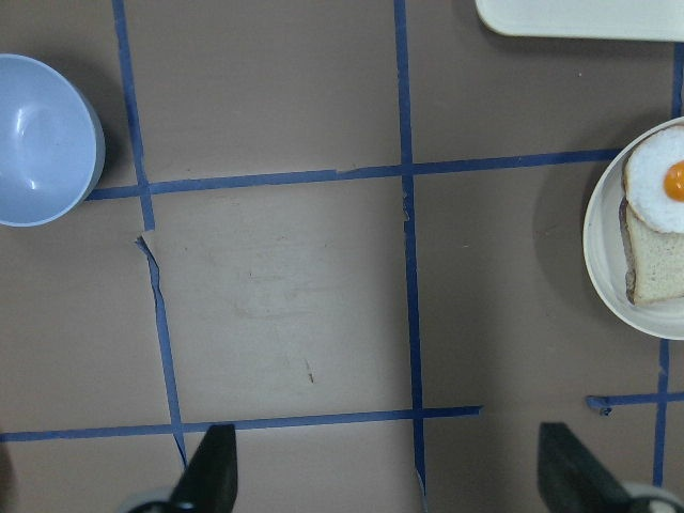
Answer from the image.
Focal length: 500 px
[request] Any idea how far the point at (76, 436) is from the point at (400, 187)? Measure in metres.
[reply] 0.409
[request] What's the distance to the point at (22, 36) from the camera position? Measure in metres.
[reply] 0.434
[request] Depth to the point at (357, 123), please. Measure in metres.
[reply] 0.445
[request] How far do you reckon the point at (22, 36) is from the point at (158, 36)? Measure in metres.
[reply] 0.121
